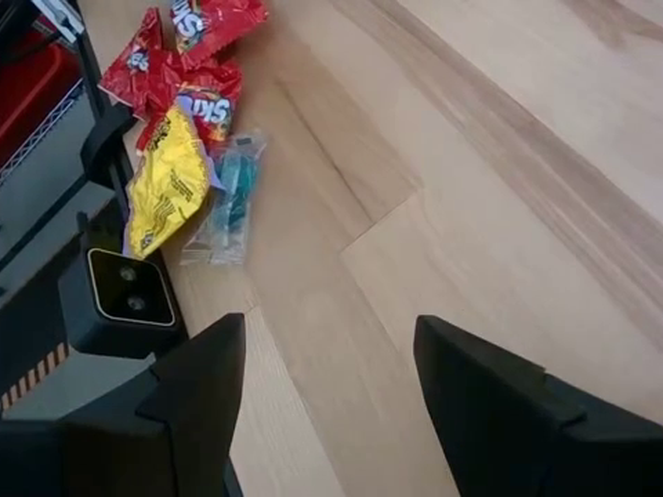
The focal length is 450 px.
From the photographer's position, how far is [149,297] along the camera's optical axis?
8.54 inches

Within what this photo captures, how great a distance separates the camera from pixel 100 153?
30.9 cm

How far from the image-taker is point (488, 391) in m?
0.077

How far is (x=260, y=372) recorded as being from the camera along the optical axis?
199mm

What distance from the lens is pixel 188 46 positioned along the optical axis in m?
0.263

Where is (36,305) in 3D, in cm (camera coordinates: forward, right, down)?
(168.4, -118.7, 23.1)

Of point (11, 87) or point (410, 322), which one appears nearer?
point (410, 322)

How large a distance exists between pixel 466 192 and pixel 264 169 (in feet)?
0.345

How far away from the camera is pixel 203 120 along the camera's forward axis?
10.07 inches

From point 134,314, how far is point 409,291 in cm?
12.5

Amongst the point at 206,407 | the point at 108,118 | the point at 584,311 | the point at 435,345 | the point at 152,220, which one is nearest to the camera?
the point at 206,407

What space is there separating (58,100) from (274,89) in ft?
4.755

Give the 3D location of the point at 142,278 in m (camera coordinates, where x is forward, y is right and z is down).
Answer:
(0.221, -0.097, 0.015)

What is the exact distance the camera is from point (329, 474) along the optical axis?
17.2 cm

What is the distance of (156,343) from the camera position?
0.213 metres

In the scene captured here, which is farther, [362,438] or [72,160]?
[72,160]

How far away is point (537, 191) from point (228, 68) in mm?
175

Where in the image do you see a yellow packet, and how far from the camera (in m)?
(167, 178), 0.232 m
